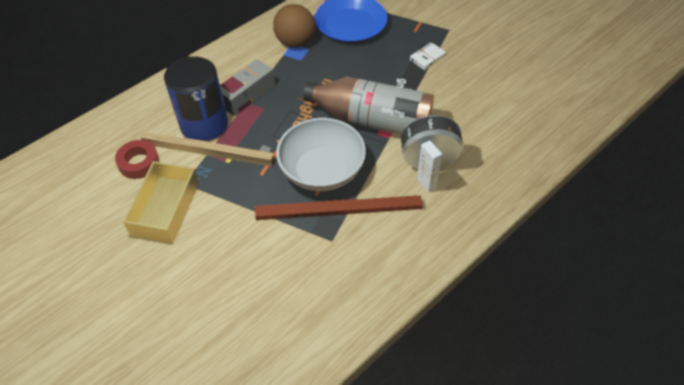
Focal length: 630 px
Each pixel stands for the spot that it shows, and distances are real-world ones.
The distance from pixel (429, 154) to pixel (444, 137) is 3.6cm.
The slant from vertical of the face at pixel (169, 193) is 90°.
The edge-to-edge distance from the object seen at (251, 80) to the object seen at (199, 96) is 0.6cm.
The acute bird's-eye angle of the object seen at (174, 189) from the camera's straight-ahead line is 13°.
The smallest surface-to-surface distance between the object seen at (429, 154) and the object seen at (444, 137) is 0.6cm.
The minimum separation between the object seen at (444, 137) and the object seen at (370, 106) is 0.9cm.
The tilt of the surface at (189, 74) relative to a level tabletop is 0°.
